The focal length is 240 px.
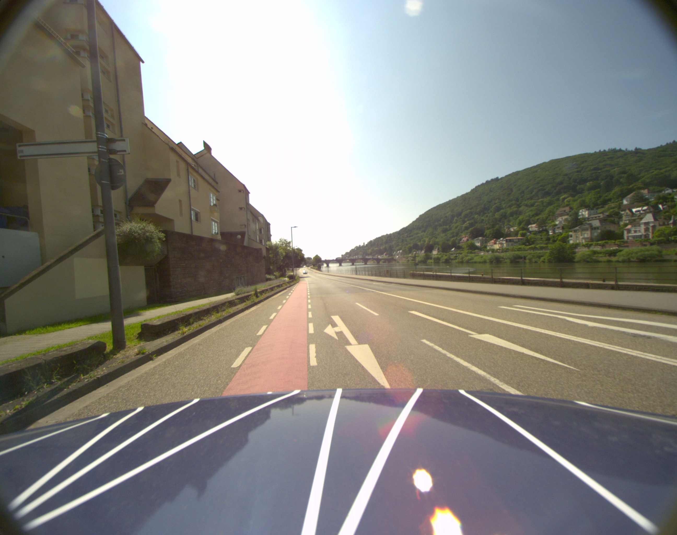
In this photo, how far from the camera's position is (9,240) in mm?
6568

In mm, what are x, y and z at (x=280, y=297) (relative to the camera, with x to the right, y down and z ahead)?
(-3765, 1724, 14996)

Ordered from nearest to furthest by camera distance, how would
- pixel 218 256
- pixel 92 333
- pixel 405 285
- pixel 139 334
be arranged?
1. pixel 139 334
2. pixel 92 333
3. pixel 218 256
4. pixel 405 285

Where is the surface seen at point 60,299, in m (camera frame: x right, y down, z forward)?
(-8.17, 0.86, 6.94)

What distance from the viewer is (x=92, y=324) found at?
7072 mm

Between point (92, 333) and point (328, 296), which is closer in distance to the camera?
point (92, 333)

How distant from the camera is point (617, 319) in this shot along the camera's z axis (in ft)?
23.6

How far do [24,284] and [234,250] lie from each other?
43.1ft

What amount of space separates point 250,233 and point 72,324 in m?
33.8

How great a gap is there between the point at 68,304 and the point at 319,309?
7.96 metres

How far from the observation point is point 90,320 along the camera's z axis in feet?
25.9

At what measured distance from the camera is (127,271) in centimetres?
969

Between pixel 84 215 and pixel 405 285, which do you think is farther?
pixel 405 285

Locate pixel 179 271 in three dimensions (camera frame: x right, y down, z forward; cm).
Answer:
(-848, 8, 1256)

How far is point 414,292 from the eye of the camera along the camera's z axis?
53.4ft

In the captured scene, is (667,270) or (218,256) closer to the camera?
(667,270)

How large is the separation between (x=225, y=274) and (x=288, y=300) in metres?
7.01

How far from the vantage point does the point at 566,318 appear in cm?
750

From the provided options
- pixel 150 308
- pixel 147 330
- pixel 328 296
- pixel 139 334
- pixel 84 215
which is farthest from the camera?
pixel 328 296

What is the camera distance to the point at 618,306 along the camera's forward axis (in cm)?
836

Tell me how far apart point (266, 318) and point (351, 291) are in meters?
10.3

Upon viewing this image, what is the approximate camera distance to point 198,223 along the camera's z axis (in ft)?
63.5

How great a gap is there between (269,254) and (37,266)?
122 ft
